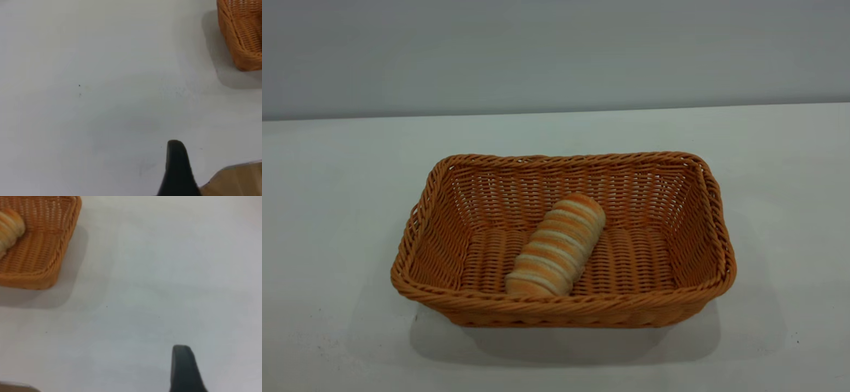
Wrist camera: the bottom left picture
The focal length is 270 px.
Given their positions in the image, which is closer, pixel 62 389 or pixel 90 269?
pixel 62 389

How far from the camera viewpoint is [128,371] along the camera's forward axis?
42.2 centimetres

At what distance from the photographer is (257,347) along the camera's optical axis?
456 mm

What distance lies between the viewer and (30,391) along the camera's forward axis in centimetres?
39.8

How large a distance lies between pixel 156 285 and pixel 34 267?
0.740ft

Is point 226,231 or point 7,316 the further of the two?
point 226,231

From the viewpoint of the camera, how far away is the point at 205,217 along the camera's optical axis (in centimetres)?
60.5

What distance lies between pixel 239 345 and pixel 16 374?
1.174 feet

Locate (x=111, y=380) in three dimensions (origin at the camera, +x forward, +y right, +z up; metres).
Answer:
(0.413, -0.030, -0.133)

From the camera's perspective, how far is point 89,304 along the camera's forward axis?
47.8 centimetres

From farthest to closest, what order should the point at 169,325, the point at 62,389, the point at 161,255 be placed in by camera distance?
1. the point at 161,255
2. the point at 169,325
3. the point at 62,389

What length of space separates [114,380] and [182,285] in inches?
8.46

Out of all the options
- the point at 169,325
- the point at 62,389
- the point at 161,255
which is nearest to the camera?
the point at 62,389

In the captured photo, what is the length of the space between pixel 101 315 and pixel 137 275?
0.354ft

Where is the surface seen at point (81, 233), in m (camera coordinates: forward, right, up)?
(0.561, -0.102, 0.125)

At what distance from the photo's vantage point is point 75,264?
0.520 m

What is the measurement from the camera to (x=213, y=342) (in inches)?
17.93

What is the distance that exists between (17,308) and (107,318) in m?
0.154

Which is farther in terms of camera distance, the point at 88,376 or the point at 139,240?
the point at 139,240

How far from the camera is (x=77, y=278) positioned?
0.503 metres

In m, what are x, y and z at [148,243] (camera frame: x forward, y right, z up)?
(0.558, 0.037, 0.103)

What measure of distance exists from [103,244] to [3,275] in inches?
8.57

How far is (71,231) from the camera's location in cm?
43.8
